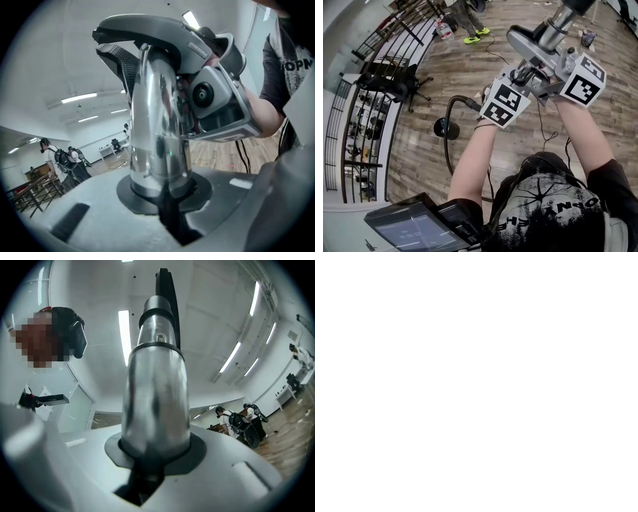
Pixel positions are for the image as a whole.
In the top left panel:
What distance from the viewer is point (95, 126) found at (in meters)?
4.662

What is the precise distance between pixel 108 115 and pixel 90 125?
1642 millimetres

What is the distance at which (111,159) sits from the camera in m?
3.825

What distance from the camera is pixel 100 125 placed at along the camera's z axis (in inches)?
192.33

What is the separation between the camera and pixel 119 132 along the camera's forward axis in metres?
5.648

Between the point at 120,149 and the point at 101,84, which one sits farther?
the point at 120,149

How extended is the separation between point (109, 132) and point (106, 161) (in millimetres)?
2286

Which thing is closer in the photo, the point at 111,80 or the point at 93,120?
the point at 111,80

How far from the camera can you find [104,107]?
175.69 inches

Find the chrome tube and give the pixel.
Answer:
(158, 127)

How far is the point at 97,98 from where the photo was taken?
10.371 ft

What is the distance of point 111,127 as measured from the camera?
5.326 metres

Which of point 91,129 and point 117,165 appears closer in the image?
point 117,165

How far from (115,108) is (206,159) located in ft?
20.012

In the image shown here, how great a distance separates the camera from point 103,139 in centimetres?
492.1

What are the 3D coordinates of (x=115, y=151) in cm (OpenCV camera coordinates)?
(-338.3, 209.4, 511.6)

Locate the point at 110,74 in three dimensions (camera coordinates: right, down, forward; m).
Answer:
(-2.004, -2.069, 2.335)

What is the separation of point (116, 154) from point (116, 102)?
12.117 ft
